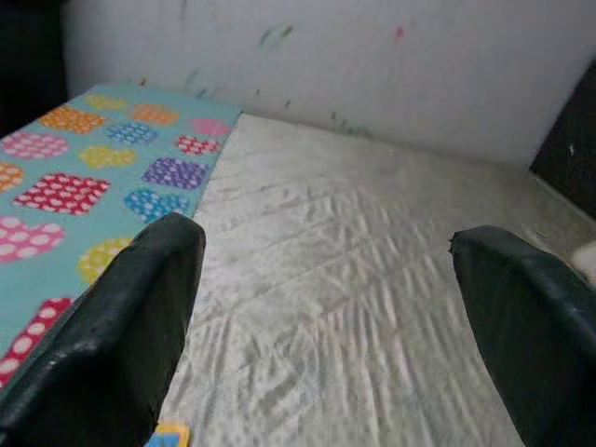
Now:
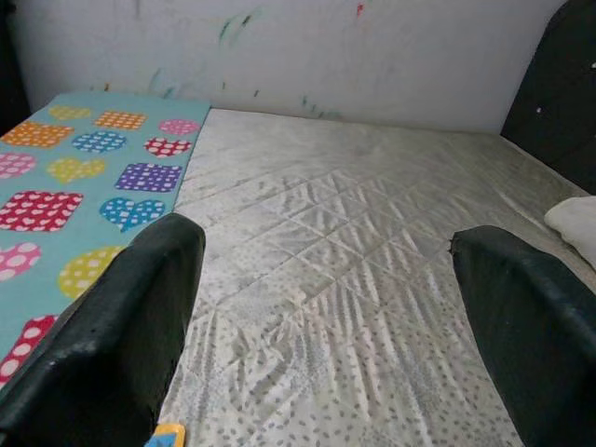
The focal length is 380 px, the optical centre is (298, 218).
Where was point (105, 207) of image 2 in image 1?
[131, 197]
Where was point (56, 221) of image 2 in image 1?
[82, 205]
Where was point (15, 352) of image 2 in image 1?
[30, 330]
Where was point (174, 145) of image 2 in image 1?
[203, 145]
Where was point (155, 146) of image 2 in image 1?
[184, 143]
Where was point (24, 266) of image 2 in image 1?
[47, 246]
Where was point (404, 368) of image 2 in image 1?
[418, 396]
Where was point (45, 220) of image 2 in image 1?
[71, 203]
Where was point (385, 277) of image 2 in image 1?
[403, 300]
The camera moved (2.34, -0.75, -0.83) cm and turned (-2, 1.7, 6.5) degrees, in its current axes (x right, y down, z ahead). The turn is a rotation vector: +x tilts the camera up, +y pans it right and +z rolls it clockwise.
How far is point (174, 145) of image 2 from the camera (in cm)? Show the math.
Match in image 1: (203, 145)
Lens distortion: small
Corrected for the turn = (203, 145) rotated by (2, -1.7, -6.5) degrees = (182, 143)
Shift in x = 182 − 174 = 8 px, too small to triangulate
Depth ≈ 106.7 cm
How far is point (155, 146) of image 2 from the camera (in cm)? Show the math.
Match in image 1: (184, 143)
Lens distortion: small
Corrected for the turn = (184, 143) rotated by (2, -1.7, -6.5) degrees = (162, 143)
Shift in x = 162 − 155 = 7 px, too small to triangulate
Depth ≈ 104.9 cm
